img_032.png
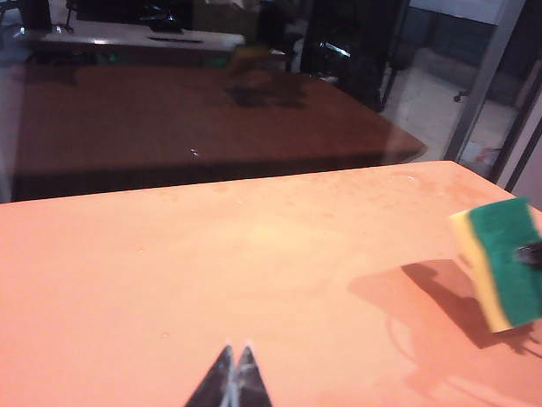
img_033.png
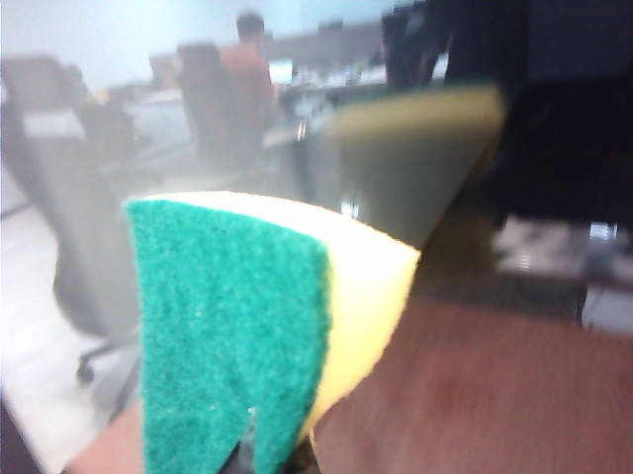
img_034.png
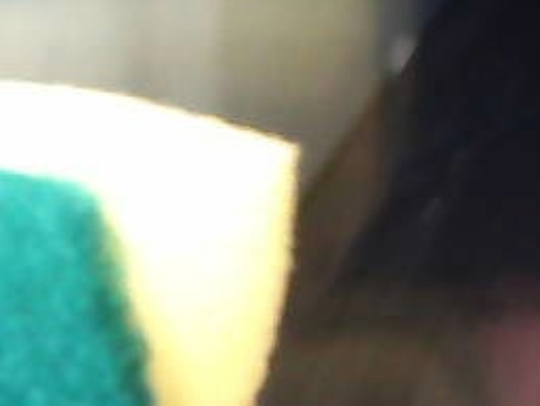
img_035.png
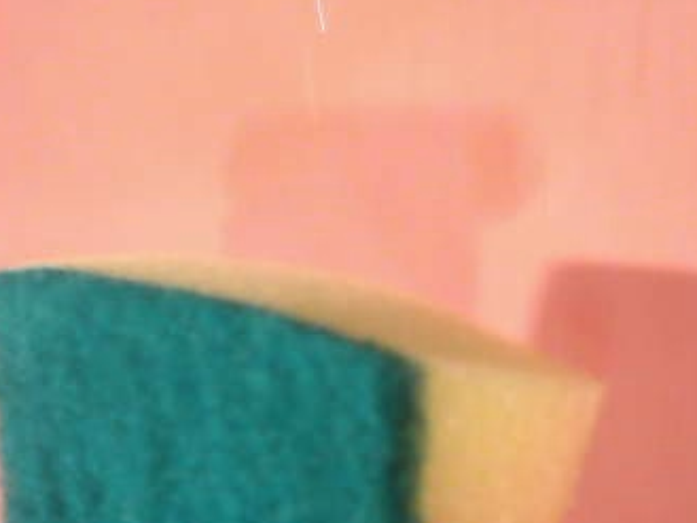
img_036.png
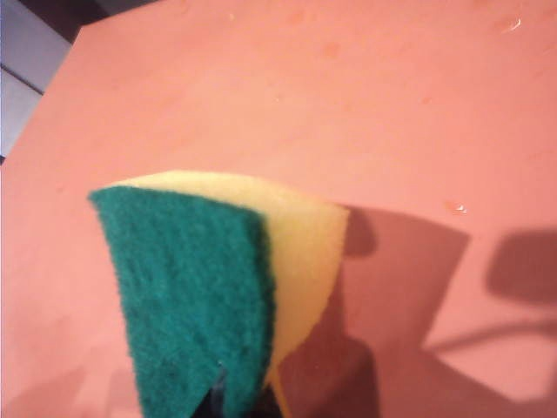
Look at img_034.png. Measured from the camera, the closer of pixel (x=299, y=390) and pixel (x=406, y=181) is pixel (x=299, y=390).
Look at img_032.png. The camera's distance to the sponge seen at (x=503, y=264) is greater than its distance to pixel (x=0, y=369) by 41 mm.
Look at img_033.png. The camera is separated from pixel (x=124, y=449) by 558 mm.
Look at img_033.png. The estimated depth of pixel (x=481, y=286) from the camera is 756 mm.
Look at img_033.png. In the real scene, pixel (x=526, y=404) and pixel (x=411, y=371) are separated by 141 mm, point to point.
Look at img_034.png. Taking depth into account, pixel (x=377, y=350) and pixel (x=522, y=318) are 104 mm apart.
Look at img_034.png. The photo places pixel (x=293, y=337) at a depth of 646 mm.
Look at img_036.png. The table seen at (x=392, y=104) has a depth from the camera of 207 mm.
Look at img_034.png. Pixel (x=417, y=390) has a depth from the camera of 614 mm.
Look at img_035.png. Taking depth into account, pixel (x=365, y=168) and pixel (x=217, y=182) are 52 mm apart.
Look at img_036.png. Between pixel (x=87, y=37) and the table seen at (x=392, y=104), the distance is 417 mm.
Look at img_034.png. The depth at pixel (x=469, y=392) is 613 mm.
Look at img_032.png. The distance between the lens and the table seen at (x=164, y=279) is 363 mm.
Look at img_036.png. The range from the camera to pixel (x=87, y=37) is 470 mm.
